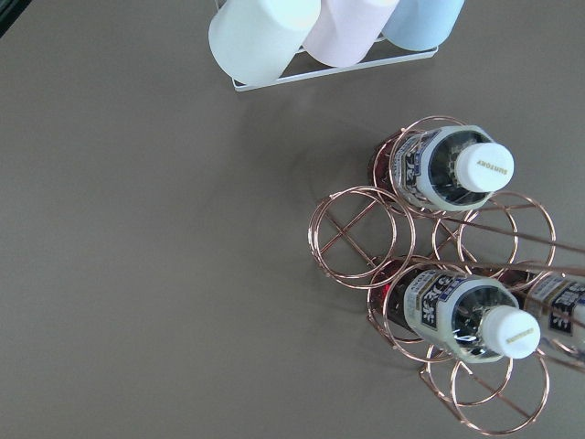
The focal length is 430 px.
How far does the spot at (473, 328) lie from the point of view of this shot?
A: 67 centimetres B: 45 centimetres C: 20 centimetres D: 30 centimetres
D
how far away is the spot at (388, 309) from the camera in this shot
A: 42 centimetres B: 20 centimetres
A
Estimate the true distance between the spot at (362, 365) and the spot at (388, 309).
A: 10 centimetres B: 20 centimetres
A
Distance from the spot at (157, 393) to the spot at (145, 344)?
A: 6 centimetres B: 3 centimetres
A
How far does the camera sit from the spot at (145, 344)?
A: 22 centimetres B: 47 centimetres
B
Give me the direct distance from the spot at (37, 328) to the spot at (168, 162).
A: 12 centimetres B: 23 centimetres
B
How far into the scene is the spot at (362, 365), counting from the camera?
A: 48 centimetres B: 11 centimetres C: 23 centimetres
A
